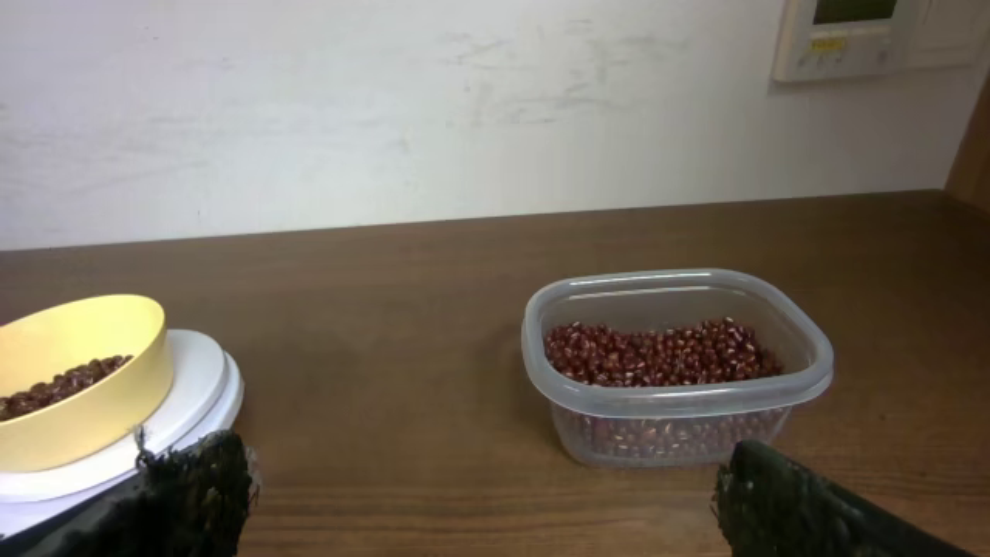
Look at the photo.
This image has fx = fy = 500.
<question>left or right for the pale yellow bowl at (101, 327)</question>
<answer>Left.</answer>
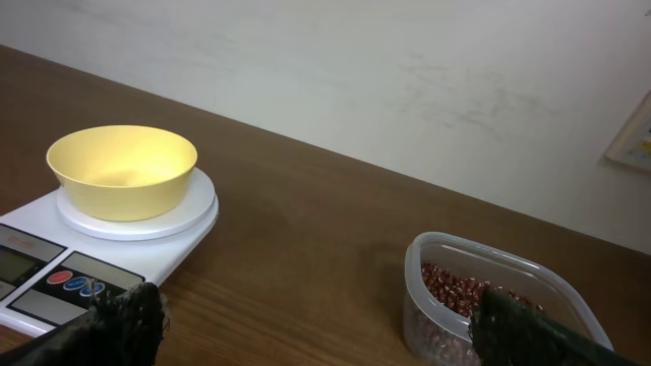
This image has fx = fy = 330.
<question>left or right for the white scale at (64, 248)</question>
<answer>Left.</answer>
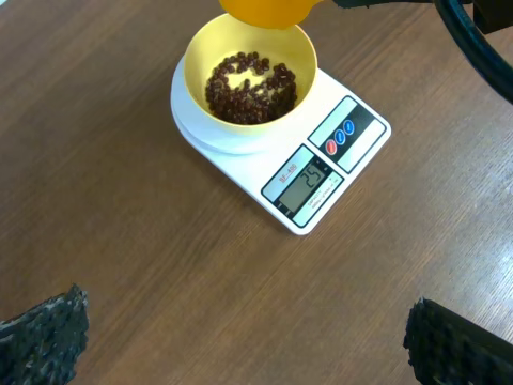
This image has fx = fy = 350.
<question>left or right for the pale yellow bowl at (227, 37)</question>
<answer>Left.</answer>
